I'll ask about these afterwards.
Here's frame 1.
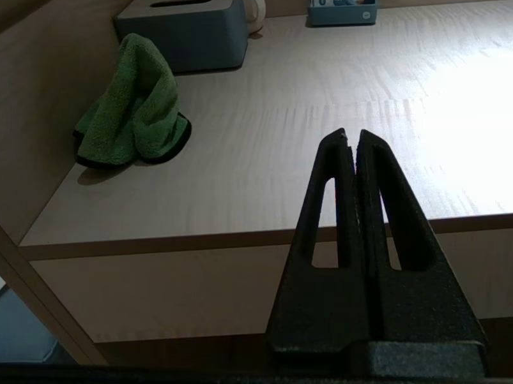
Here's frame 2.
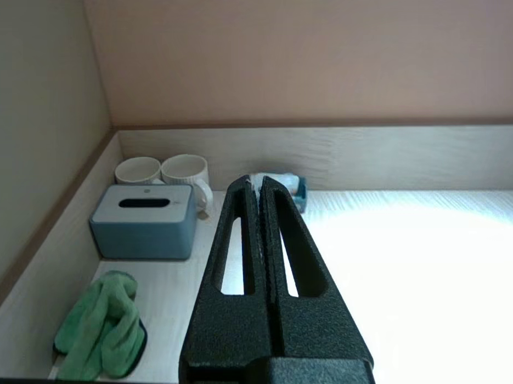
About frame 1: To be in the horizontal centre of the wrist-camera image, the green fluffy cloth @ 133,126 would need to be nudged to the right.
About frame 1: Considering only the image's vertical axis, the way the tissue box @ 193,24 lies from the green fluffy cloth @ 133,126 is up.
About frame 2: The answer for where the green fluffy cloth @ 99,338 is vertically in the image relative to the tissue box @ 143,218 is down.
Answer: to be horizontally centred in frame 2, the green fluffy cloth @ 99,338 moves right.
